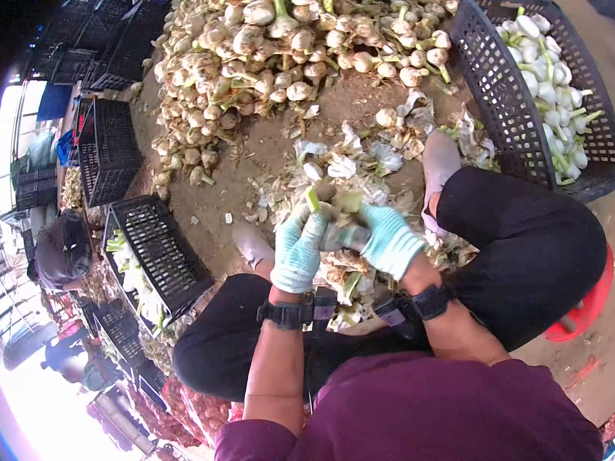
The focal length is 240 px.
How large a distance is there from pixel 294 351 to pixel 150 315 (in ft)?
2.15

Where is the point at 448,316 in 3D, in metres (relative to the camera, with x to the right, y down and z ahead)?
(0.162, 0.101, 0.227)

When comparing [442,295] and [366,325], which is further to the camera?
[366,325]

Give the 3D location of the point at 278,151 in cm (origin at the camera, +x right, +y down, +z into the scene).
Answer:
(-7.9, -20.6, 59.7)

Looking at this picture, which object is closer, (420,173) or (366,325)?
(366,325)

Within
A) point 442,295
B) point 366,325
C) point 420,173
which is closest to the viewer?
point 442,295

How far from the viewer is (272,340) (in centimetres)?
27.6

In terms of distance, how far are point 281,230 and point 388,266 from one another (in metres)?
0.13

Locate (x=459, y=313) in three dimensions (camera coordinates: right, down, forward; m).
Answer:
(0.174, 0.097, 0.221)

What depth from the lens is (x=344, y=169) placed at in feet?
1.66

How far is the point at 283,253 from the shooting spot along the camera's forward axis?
0.896 ft

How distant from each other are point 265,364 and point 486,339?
0.28 metres

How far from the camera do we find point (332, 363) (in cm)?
43.8

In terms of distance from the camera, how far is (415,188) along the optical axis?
514 millimetres

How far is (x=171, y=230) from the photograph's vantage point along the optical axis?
30.98 inches

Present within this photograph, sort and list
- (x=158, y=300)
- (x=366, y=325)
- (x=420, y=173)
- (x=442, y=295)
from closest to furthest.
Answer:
1. (x=442, y=295)
2. (x=366, y=325)
3. (x=420, y=173)
4. (x=158, y=300)

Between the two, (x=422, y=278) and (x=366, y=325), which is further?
(x=366, y=325)

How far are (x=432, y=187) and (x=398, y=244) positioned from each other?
271 mm

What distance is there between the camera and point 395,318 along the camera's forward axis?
263mm

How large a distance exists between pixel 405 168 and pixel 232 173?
47.5cm

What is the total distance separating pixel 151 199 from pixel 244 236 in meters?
0.48

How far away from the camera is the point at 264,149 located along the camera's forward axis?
0.61m

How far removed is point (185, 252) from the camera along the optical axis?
77.7 cm
